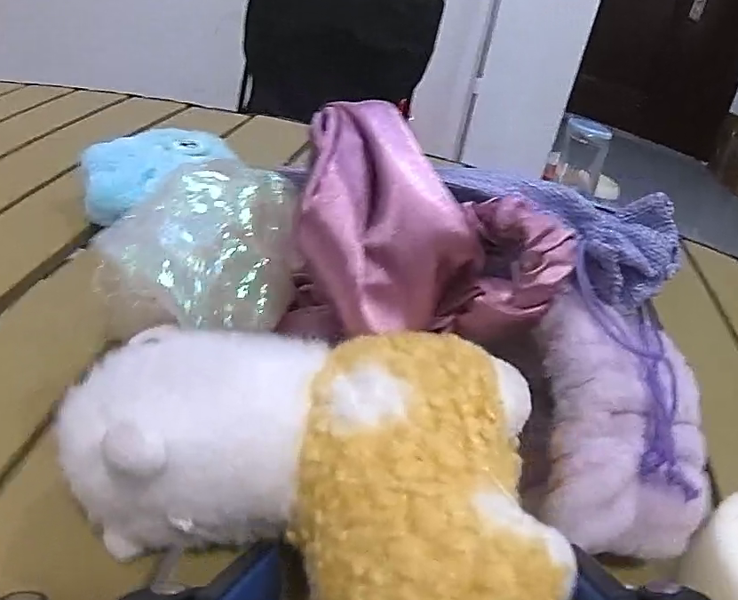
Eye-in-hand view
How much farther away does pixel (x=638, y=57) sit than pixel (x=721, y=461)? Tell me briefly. Looks like 327.4 cm.
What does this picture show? It shows a white and yellow plush toy in front of a pile of soft items, including shiny pink fabric, an iridescent crinkled item, a fuzzy light blue item and purple fabric, on a slatted surface.
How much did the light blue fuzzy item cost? The photo can't show what it cost, so I can't tell.
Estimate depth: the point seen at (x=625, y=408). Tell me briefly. About 17.4 cm.
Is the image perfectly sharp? No, it looks somewhat soft and blurry.
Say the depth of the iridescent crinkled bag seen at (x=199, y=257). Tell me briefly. Around 18.7 cm.
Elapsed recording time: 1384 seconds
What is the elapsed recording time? 1384 seconds
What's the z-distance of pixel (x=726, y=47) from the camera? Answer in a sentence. It's about 335.3 cm away.
